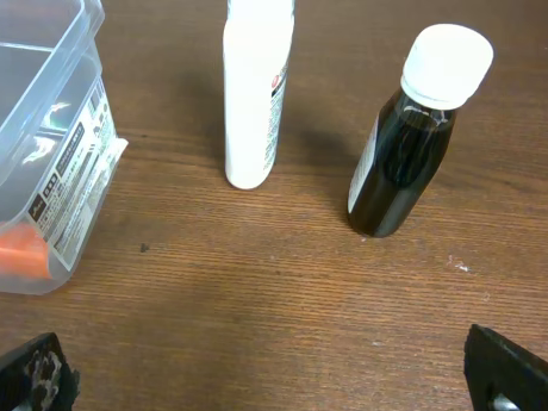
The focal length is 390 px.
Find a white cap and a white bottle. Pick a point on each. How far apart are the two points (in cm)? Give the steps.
White cap: at (447, 67), depth ~ 14.9 cm
White bottle: at (256, 88), depth ~ 18.3 cm
Offset across the image ~ 7.3 cm
Depth offset = 18.3 - 14.9 = 3.4 cm
Straight-line distance = sqrt(offset across the image**2 + depth offset**2) = sqrt(7.3**2 + 3.4**2) = 8.1 cm
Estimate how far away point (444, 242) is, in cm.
23.1
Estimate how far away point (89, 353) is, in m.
0.19
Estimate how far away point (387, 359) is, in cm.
19.2
